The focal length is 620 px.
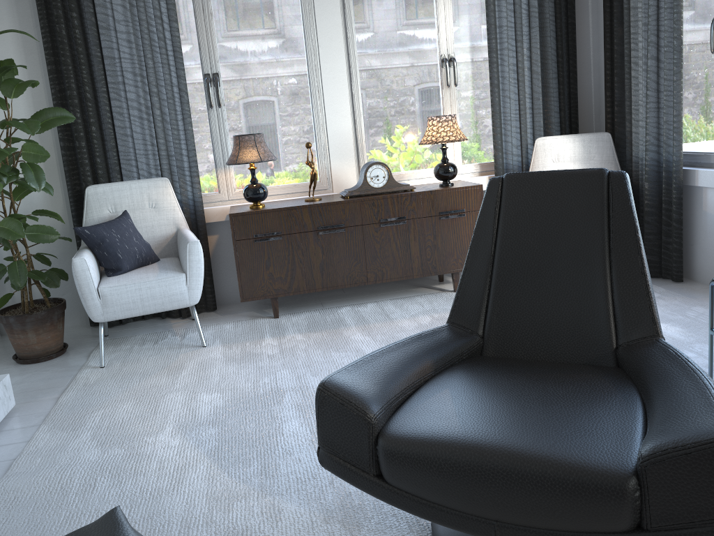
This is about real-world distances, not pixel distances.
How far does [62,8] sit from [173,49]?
0.60 metres

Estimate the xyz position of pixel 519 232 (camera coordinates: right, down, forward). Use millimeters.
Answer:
(447, -31, 1697)

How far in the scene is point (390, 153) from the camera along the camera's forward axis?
3.84 m

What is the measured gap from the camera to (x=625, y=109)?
3.63m

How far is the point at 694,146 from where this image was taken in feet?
10.8

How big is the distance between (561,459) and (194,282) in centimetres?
220

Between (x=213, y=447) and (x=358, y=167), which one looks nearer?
(x=213, y=447)

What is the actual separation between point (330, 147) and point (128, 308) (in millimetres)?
1530

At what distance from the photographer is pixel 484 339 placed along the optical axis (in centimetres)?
169

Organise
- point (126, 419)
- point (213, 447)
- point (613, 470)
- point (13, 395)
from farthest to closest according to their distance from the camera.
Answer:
point (13, 395) → point (126, 419) → point (213, 447) → point (613, 470)

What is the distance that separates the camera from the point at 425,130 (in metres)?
3.86

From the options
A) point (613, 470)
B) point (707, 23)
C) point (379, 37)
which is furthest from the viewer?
point (379, 37)

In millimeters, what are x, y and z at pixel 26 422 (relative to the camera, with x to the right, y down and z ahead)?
(-1272, 689, 2375)

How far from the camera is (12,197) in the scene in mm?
3071

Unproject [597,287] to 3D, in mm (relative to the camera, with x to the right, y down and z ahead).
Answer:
(614, 112, 1574)

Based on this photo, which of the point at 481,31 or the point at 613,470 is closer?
the point at 613,470

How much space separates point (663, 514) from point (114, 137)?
126 inches

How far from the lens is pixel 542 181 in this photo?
1.70 meters

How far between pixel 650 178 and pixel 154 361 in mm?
2746

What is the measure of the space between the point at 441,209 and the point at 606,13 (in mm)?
1526

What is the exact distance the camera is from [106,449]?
81.9 inches

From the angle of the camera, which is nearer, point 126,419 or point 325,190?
point 126,419

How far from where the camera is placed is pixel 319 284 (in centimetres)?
337
